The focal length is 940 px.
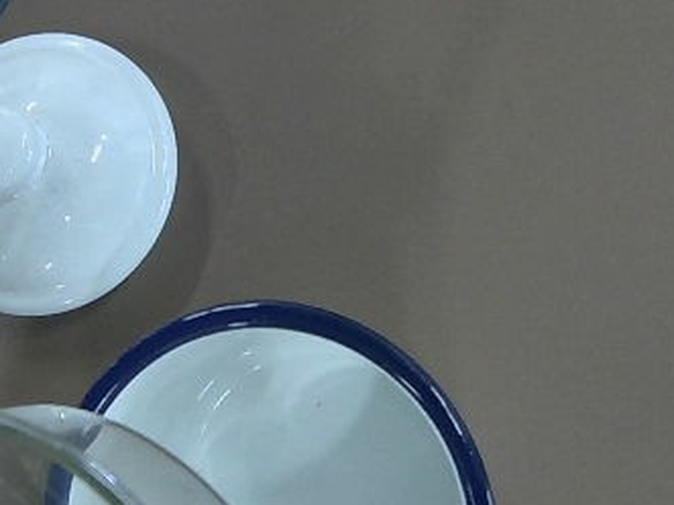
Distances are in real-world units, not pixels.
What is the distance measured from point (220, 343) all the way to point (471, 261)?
0.12 meters

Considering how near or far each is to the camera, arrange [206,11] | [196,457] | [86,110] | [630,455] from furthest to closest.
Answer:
[206,11] → [86,110] → [630,455] → [196,457]

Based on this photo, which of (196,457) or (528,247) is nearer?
(196,457)

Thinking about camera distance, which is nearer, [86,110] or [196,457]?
[196,457]

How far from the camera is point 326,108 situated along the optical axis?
0.34 metres

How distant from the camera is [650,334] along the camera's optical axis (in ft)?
1.03

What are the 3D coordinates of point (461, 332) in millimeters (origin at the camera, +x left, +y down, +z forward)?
(-41, 27, 325)

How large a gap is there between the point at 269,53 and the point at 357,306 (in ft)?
0.33

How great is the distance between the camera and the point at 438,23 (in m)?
0.34

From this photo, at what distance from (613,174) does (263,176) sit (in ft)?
0.39

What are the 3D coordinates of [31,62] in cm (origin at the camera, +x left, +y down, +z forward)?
(11.3, -7.1, 34.0)

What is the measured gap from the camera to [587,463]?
1.027ft

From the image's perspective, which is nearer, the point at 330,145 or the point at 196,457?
the point at 196,457

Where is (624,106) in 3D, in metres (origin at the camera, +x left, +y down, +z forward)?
(-0.096, -0.049, 0.326)

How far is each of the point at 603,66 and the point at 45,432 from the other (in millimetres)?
220

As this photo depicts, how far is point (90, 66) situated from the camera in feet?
1.11

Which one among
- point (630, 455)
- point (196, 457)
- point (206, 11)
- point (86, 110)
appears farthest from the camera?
point (206, 11)

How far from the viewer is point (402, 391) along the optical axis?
231 mm

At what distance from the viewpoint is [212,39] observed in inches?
13.91

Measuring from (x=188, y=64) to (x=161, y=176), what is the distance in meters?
0.05

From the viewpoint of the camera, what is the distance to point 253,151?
345mm

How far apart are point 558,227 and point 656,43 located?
70 mm

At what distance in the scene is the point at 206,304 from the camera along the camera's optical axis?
340mm
